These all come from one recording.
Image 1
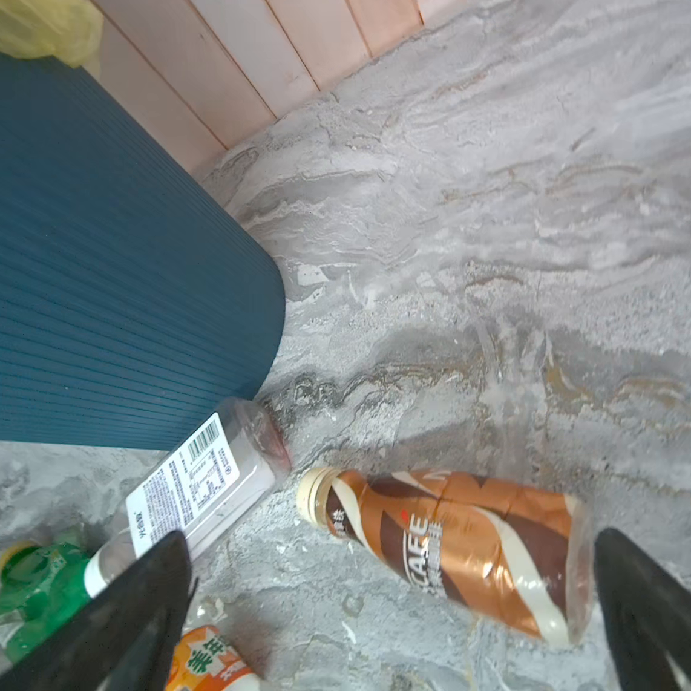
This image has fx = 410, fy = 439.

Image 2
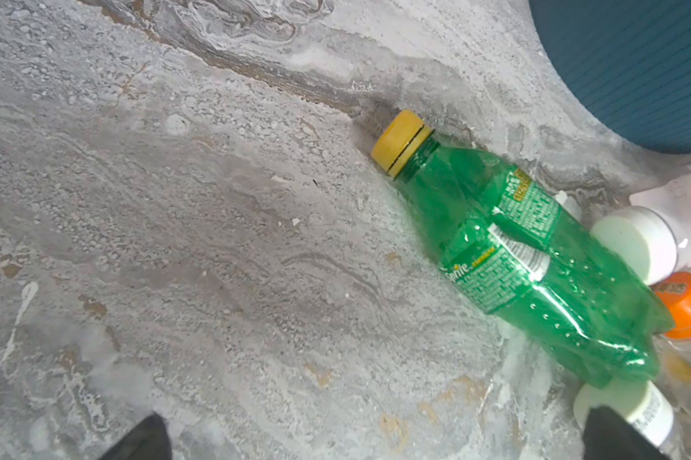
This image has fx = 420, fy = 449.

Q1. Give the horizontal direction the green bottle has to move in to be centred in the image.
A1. left

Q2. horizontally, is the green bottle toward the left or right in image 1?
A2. left

